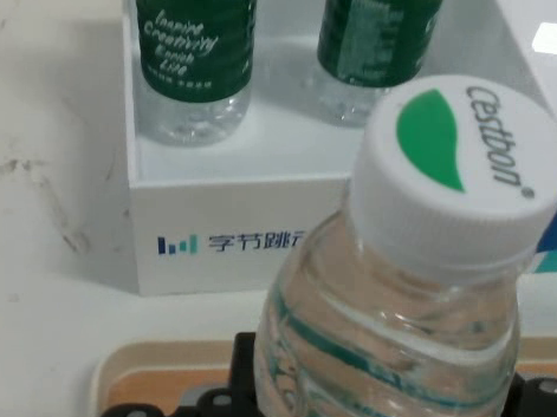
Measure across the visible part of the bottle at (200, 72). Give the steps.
True size: about 5.7 cm
Edge pixels: (142, 72), (251, 72)
Apparent size = 251 - 142 = 109 px
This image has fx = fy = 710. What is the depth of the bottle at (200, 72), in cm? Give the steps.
Distance from the camera = focal length * true size / apparent size = 710 * 5.7 / 109 = 37.1 cm
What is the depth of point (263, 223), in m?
0.311
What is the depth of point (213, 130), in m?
0.399
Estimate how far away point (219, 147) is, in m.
0.409
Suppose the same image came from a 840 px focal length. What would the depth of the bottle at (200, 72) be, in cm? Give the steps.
Distance from the camera = focal length * true size / apparent size = 840 * 5.7 / 109 = 43.9 cm
